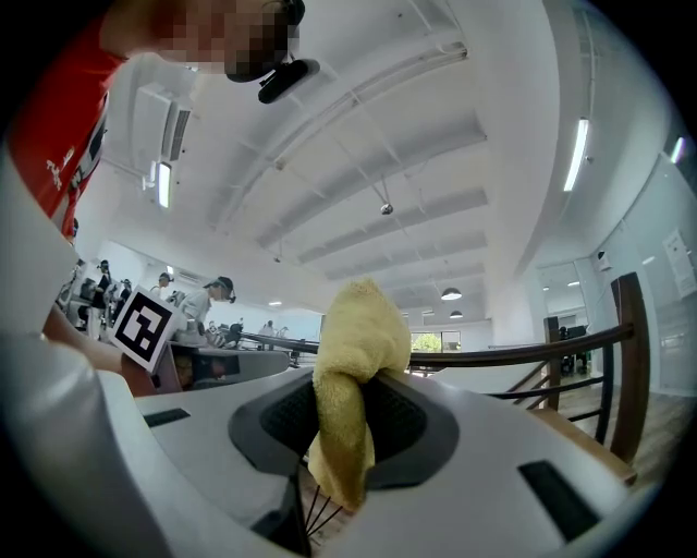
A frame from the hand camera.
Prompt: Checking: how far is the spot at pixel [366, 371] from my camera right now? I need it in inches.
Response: Depth: 3.3 inches.

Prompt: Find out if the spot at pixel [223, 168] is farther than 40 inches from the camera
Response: yes

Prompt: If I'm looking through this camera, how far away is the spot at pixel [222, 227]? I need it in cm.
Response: I'd say 354.3 centimetres.

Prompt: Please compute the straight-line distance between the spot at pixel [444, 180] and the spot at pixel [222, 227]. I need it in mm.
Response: About 5203 millimetres apart.

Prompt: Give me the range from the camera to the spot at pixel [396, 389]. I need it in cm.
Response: 6.9 centimetres or so.

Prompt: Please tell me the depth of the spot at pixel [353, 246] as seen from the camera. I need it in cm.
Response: That's 463.0 centimetres.

